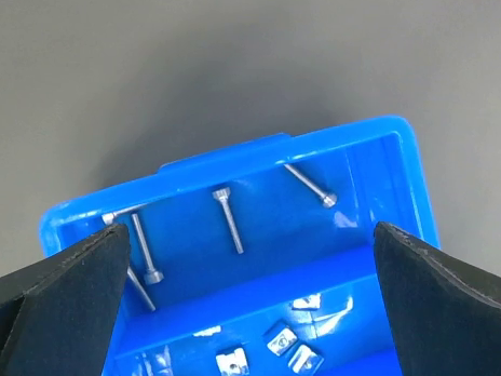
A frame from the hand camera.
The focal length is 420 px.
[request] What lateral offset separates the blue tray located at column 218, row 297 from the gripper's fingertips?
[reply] That's 21mm to the left.
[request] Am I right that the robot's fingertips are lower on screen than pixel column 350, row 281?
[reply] No.
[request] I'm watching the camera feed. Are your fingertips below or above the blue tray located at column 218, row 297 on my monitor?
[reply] The fingertips appear above the blue tray located at column 218, row 297 in the photo.
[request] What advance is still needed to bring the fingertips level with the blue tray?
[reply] 39mm in the pointing direction.
